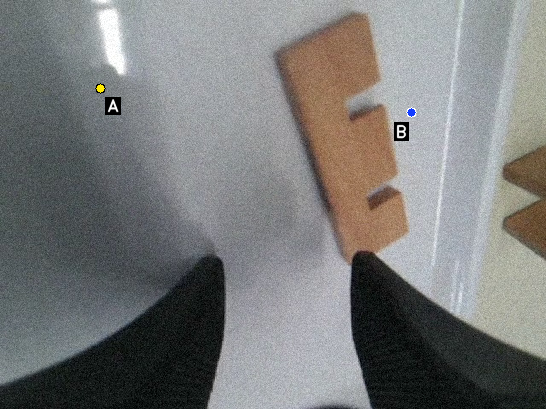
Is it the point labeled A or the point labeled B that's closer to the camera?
point labeled A
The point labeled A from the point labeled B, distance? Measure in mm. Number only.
95
